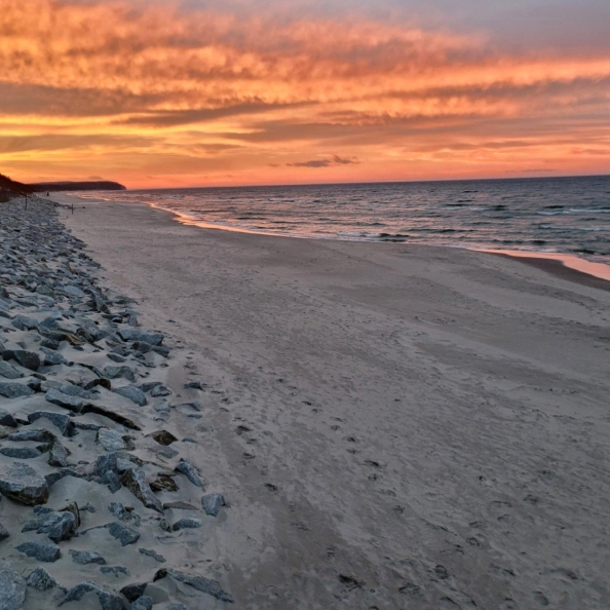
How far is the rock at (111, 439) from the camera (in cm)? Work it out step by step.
Edges: (97, 441), (125, 441)
True size ≈ 25.1 cm
Size in the image = 125 - 97 = 28 px
Focal length ≈ 530 px
Distance from the camera = focal length × true size / size in the image = 530 × 25.1 / 28 = 475.1 cm
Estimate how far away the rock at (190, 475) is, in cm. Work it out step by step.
Edges: (177, 463), (206, 484)
True size ≈ 31.7 cm
Size in the image = √((206 - 177)² + (484 - 463)²) = 36 px
Distance from the camera = focal length × true size / size in the image = 530 × 31.7 / 36 = 466.7 cm
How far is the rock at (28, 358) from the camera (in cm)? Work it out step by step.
Edges: (13, 352), (43, 364)
True size ≈ 37.0 cm
Size in the image = √((43 - 13)² + (364 - 352)²) = 32 px
Distance from the camera = focal length × true size / size in the image = 530 × 37.0 / 32 = 612.8 cm
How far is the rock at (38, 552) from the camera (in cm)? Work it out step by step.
Edges: (21, 543), (59, 558)
True size ≈ 23.9 cm
Size in the image = √((59 - 21)² + (558 - 543)²) = 41 px
Distance from the camera = focal length × true size / size in the image = 530 × 23.9 / 41 = 309.0 cm
